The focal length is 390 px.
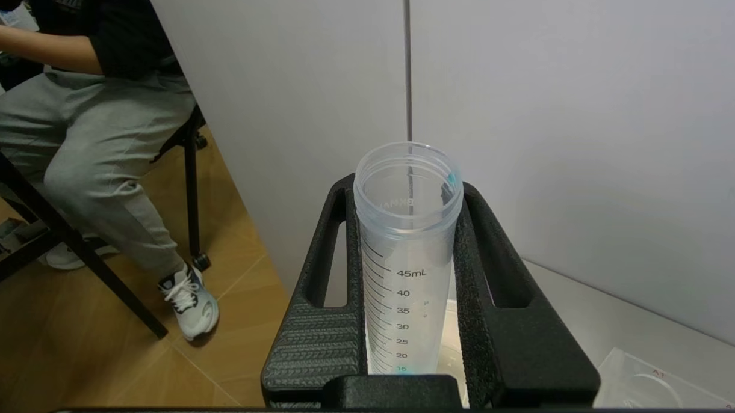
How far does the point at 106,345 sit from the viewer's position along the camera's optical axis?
128.6 centimetres

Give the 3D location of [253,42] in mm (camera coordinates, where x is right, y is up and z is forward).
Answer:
(-132, 189, 445)

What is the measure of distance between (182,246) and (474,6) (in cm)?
154.3

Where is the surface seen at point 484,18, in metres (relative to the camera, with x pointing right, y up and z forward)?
(0.082, 0.131, 0.266)

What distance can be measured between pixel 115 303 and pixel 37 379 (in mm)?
293

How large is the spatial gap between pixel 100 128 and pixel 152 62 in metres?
0.221

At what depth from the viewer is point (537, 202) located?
1.144 feet

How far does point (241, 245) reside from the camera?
1512mm

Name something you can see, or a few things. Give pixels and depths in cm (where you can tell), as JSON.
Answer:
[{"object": "clear test tube", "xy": [408, 250]}, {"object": "seated person", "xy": [103, 125], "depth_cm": 99.1}]

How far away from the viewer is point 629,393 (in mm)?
278

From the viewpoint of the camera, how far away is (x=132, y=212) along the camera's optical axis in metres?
1.031

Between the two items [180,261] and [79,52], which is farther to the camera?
[180,261]

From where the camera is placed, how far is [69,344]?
4.297 ft

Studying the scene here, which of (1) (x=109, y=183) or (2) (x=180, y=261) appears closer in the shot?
(1) (x=109, y=183)

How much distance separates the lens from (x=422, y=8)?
28.9 centimetres

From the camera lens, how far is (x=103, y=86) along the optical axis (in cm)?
103.4

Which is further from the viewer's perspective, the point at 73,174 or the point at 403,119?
the point at 73,174

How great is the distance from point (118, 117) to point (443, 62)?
39.94 inches
